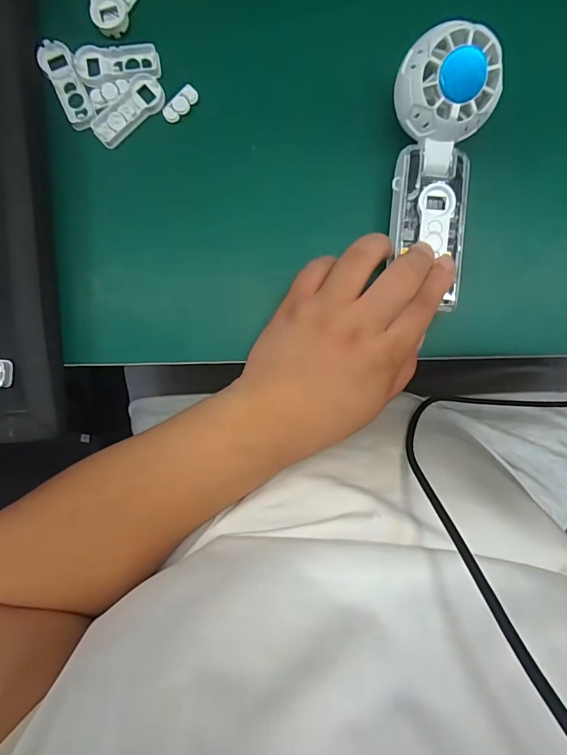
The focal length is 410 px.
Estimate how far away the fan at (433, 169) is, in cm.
26.9
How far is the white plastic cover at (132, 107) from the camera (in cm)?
28.4
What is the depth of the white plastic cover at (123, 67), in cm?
28.2
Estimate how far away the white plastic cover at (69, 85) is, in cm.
28.1
